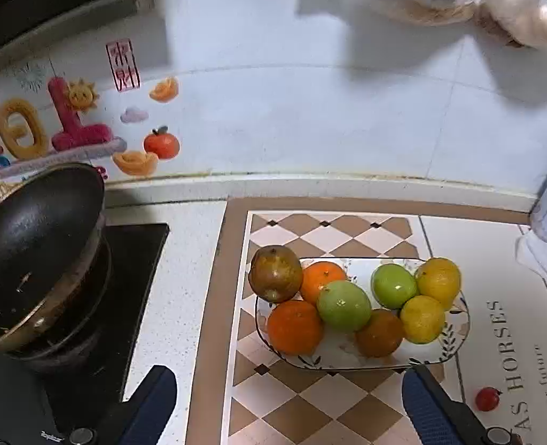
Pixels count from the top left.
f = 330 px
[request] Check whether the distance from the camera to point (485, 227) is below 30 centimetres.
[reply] Nope
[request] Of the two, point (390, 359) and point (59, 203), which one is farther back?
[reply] Point (59, 203)
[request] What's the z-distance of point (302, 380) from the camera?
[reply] 34.2 centimetres
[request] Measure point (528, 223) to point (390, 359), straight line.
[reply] 44.7 centimetres
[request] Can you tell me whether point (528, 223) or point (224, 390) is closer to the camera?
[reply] Point (224, 390)
